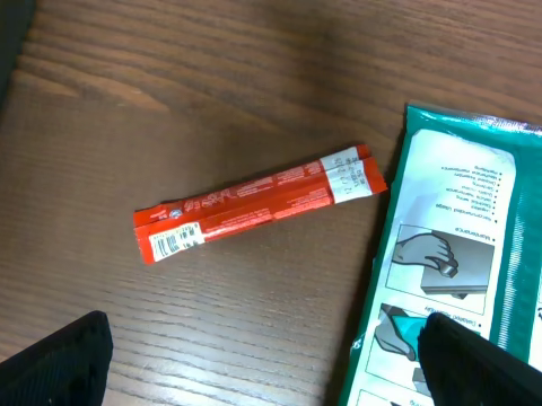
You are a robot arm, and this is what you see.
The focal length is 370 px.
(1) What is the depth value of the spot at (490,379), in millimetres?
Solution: 68 mm.
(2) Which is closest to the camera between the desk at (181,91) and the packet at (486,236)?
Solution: The packet.
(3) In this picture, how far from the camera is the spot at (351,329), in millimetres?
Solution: 231 mm.
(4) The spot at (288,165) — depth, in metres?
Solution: 0.240 m.
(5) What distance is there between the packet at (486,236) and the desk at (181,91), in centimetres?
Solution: 20.4 cm.
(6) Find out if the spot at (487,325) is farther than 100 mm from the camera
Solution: Yes.
